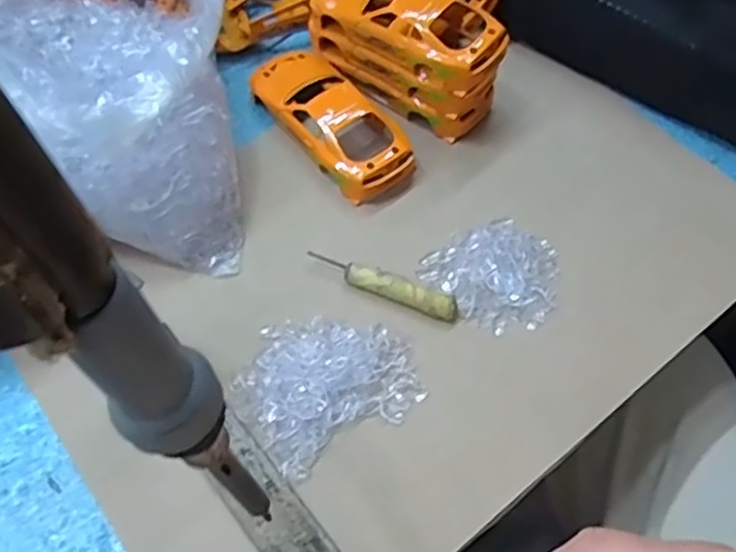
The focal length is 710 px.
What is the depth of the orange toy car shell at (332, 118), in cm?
45.5
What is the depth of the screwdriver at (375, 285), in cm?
40.3
